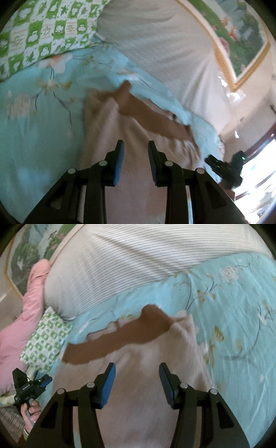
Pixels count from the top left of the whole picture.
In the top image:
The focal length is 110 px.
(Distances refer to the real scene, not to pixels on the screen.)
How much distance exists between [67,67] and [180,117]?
19.13 inches

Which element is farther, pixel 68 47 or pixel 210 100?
pixel 210 100

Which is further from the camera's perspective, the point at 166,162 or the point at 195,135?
the point at 195,135

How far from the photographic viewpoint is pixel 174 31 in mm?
321

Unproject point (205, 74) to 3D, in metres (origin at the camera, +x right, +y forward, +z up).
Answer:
(0.390, 0.468, 0.229)

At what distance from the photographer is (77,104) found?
18.1 cm

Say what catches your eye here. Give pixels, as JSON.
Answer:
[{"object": "brown band", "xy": [148, 113]}, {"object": "blue floral bedsheet", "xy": [34, 134]}, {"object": "small pale pink garment", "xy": [107, 124]}, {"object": "green checked pillow", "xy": [43, 31]}, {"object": "bright window", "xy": [259, 172]}]

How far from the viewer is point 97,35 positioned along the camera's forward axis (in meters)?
0.339

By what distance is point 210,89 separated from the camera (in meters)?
0.547

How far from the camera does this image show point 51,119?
13.3 cm

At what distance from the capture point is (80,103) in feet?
0.615

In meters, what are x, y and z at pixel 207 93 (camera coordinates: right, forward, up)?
(0.455, 0.556, 0.143)

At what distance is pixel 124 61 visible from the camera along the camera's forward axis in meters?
0.388

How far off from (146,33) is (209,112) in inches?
27.05

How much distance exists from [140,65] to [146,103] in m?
0.223

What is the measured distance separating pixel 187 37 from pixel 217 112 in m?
0.662

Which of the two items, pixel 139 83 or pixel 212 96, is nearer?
pixel 139 83

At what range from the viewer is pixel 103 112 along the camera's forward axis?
0.599ft
